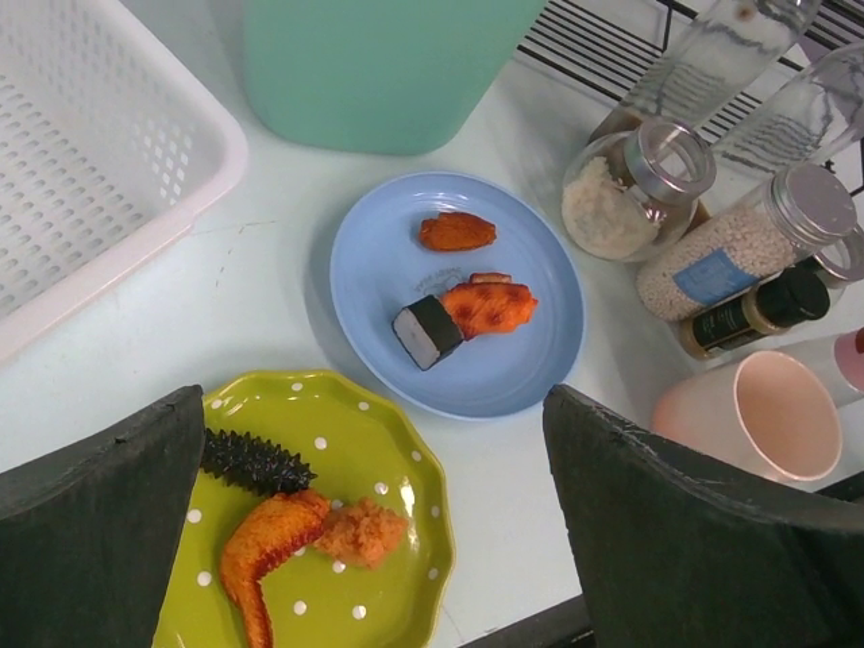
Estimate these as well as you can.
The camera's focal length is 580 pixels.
Planning a pinch grasp: is the jar seen at x=639, y=176 narrower than the 20 centimetres finger gap?
=> yes
which one closer to camera, the blue plate seen at x=500, y=371 or the green plate seen at x=353, y=606?
=> The green plate is in front.
How far from the green plate seen at x=353, y=606 is the jar seen at x=639, y=176?
=> Roughly 35.0 centimetres in a straight line.
How far does the jar seen at x=639, y=176 lie from the point of view of this shot?
=> It's roughly 41.9 centimetres from the lens.
I'd like the distance from the camera to the bottle seen at x=743, y=33.
=> Roughly 38.6 centimetres.
How far from the bottle seen at x=743, y=33 is the blue plate seen at x=500, y=371?
=> About 28.1 centimetres, straight-line.
